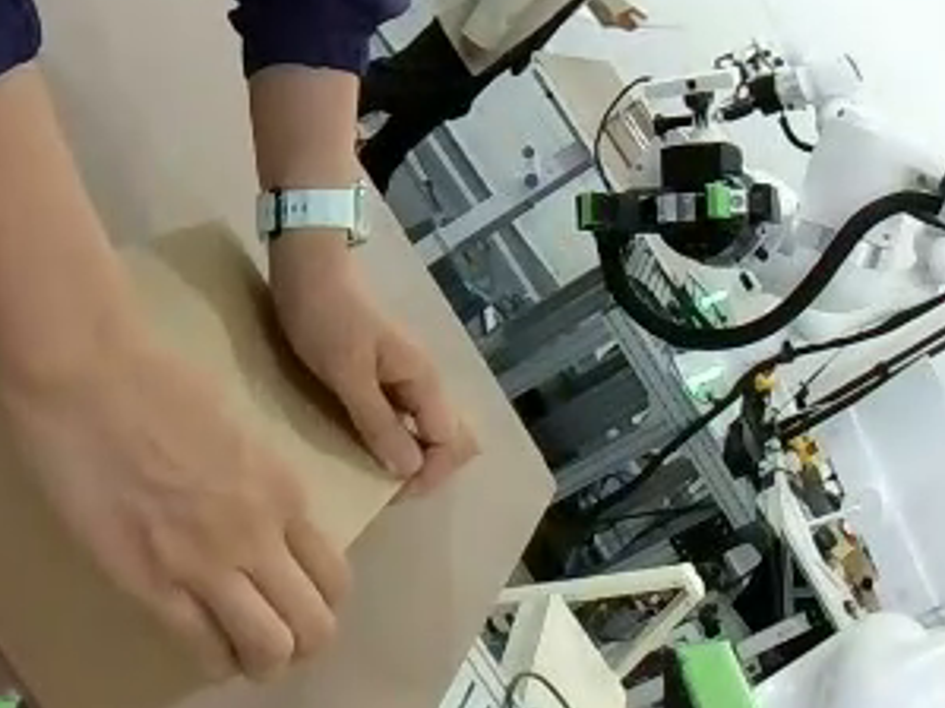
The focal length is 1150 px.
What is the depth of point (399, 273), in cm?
105.1
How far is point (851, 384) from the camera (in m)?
2.737
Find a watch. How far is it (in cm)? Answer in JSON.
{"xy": [308, 213], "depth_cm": 63.0}
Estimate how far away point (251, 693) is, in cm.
59.1
